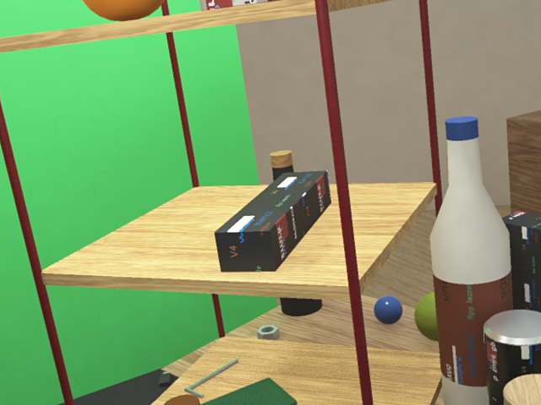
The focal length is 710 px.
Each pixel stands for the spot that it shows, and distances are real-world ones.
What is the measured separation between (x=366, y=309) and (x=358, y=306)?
1.590ft

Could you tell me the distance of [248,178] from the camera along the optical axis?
4.217 feet

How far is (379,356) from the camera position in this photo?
840 mm

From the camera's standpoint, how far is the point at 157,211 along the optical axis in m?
0.809

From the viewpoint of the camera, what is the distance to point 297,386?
31.61 inches

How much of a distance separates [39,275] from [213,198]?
0.773 feet

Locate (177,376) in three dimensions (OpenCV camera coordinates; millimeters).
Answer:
(-115, 217, 891)

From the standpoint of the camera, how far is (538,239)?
2.343ft

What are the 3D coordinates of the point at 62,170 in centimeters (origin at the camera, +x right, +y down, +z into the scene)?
(-32.7, -5.1, 114.1)

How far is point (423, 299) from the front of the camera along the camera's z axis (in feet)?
2.859

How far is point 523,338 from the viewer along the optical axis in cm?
60.9

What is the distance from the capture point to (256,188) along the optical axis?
847mm

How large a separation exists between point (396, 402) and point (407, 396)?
0.053ft

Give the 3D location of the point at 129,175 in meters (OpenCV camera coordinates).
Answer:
(-0.232, -0.045, 1.189)

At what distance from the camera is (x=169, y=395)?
0.826 metres
